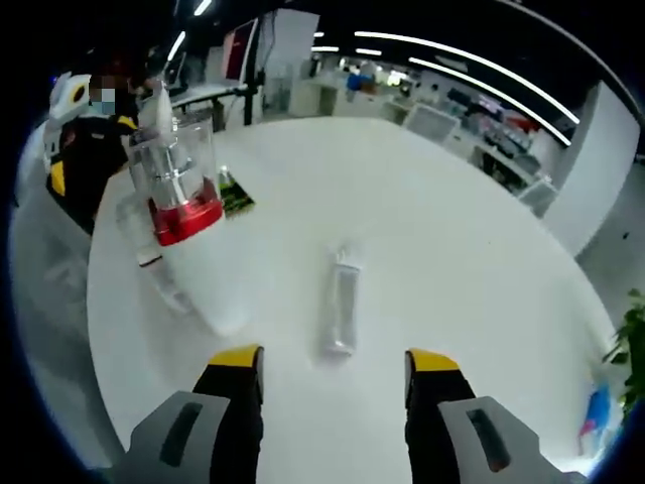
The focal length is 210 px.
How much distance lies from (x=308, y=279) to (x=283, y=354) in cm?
8.3

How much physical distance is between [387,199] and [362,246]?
138mm

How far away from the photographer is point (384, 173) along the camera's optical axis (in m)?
0.430

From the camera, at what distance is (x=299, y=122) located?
2.041ft

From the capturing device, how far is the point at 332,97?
2674mm

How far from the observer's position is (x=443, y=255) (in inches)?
11.24

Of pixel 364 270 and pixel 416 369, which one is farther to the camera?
pixel 364 270

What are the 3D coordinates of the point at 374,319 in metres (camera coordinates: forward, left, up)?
(0.201, -0.038, -0.066)

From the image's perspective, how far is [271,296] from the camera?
0.198 meters

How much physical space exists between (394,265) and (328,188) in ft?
0.578

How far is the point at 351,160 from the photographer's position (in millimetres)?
447

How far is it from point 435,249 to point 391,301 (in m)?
0.127

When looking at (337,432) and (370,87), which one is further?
(370,87)

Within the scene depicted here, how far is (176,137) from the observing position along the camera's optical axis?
0.058 m

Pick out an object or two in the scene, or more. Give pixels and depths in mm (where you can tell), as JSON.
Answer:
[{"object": "red-banded bottle", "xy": [179, 184], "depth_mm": 69}, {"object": "white tubes", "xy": [140, 236]}]

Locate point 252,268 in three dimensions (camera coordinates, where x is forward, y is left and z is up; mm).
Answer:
(215, 88, -18)

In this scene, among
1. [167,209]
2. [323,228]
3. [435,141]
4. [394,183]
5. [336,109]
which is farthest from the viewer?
[336,109]

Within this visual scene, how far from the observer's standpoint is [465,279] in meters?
0.260
